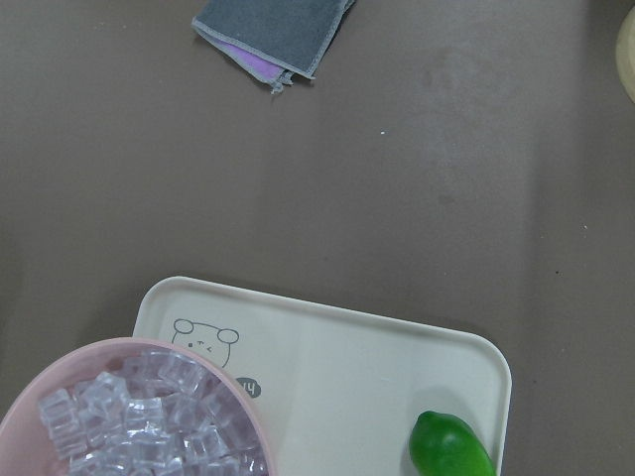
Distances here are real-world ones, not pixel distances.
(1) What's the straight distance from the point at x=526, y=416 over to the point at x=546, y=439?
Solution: Best guess: 0.021 m.
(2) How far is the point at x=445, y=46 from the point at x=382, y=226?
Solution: About 0.177 m apart.
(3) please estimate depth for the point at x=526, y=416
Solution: Maybe 0.348 m.
